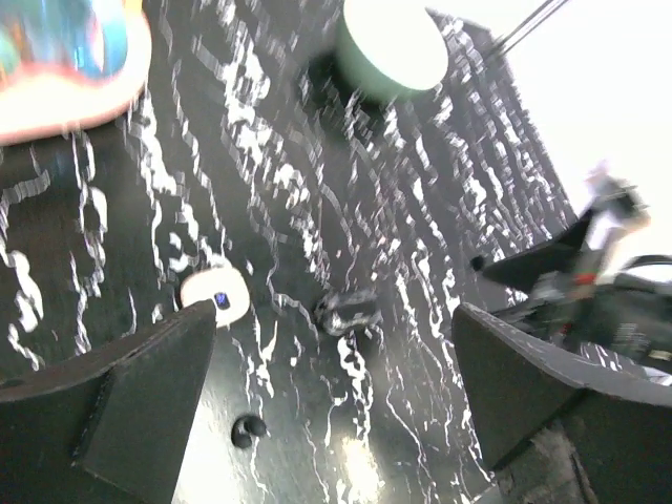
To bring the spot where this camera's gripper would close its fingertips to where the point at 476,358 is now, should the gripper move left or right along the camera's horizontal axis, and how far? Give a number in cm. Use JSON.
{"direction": "right", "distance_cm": 4.4}

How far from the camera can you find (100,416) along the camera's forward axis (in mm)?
78

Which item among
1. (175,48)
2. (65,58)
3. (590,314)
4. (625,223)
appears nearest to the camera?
(625,223)

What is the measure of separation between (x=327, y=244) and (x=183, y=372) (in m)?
0.32

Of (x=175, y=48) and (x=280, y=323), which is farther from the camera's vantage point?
(x=175, y=48)

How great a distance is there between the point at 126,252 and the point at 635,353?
378mm

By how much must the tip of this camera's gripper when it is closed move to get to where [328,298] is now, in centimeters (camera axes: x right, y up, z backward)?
(-0.7, -2.1, -24.1)

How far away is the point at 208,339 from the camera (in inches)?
5.52

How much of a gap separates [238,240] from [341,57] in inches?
10.91

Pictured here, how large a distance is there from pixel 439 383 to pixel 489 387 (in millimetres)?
364

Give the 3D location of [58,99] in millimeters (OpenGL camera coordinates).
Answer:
(-216, 121, -313)

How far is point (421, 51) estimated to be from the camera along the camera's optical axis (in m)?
0.55

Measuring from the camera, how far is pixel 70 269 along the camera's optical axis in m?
0.30

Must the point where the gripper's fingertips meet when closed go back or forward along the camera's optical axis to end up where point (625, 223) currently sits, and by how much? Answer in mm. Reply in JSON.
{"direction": "forward", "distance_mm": 91}

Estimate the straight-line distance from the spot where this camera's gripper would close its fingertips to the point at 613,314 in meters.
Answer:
0.22

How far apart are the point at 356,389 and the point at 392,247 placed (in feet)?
0.56

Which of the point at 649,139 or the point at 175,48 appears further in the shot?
the point at 649,139

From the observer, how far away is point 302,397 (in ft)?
1.20

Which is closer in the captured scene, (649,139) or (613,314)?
(613,314)

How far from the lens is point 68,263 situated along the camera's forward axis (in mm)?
306

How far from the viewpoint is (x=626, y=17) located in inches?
27.54

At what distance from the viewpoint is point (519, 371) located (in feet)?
0.31

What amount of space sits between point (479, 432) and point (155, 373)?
0.300 feet

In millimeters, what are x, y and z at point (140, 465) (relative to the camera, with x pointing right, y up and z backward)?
(-45, -48, -93)

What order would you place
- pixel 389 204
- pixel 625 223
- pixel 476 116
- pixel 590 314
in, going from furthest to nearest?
pixel 476 116, pixel 389 204, pixel 590 314, pixel 625 223

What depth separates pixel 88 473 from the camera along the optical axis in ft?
0.24

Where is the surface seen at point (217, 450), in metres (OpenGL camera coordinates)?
(-0.093, -0.152, -0.317)
